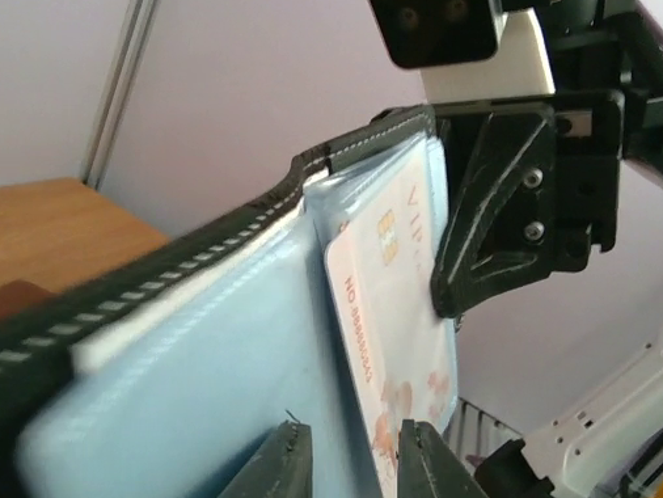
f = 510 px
- Which of point (594, 451) and point (322, 42) is at the greater distance from the camera? Use a full sentence.
- For point (594, 451) versus point (322, 42), the deeper object is point (322, 42).
- In this image, which is closer: point (579, 85) or point (657, 283)? Use a full sentence.
- Of point (579, 85) and point (657, 283), nearest the camera position is point (579, 85).
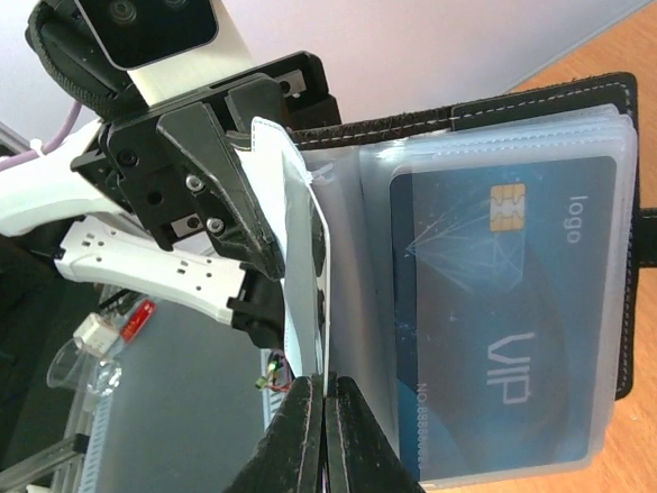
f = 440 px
- In this image, which is closer: point (611, 64) or point (547, 162)? Use a full sentence.
- Of point (611, 64) and point (547, 162), nearest the camera position is point (547, 162).
